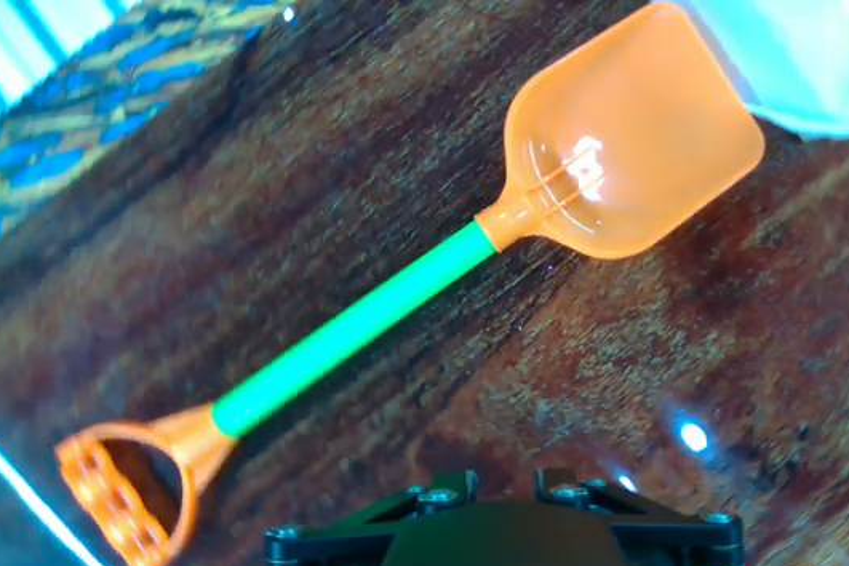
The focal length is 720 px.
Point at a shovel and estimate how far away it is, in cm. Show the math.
Position in the image: (635, 135)
Edges: (79, 503), (721, 74)
Span in pixels = sqrt((721 - 79)^2 + (503 - 74)^2) = 772 px
True span ≈ 38.5 cm
Depth = focal length * true span / span in pixels = 720 * 38.5 / 772 = 35.9 cm
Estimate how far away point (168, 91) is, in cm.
38.8
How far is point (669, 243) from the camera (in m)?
0.391
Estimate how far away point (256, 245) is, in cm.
39.0
